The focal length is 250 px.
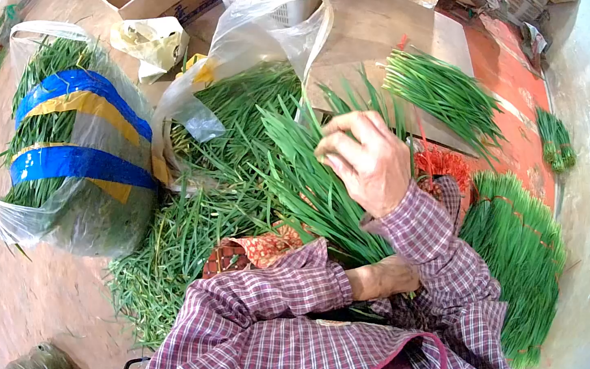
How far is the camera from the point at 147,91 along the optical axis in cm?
93.0

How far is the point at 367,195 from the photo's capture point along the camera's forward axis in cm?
25.4

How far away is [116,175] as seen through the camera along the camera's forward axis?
1.497ft

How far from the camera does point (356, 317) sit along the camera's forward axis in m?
0.342

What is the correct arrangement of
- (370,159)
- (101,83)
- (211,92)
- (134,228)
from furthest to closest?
(211,92) > (134,228) > (101,83) > (370,159)

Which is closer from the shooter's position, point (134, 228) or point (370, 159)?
point (370, 159)

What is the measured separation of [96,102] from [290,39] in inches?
17.54

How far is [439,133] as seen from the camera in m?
0.460

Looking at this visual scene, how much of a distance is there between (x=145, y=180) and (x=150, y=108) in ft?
0.768

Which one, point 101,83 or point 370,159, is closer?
point 370,159

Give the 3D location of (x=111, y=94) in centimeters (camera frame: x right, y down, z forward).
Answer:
(-41.4, -19.7, 42.5)

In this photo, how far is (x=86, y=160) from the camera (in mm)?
354

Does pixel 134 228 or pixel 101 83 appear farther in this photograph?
pixel 134 228

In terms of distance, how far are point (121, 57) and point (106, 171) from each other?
3.053 ft

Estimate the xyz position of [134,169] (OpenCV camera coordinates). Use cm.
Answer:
(-41.0, -3.1, 54.3)

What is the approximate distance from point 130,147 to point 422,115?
2.274 ft

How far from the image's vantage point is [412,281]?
13.60 inches

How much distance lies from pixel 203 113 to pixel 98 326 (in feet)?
3.203

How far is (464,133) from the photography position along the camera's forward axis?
18.09 inches

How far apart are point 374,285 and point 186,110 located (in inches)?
23.50

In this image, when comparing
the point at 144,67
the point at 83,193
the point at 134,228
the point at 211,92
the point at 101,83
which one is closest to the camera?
the point at 83,193

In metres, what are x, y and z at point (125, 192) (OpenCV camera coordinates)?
(-0.406, 0.026, 0.501)

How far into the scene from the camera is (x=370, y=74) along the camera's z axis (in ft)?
1.531
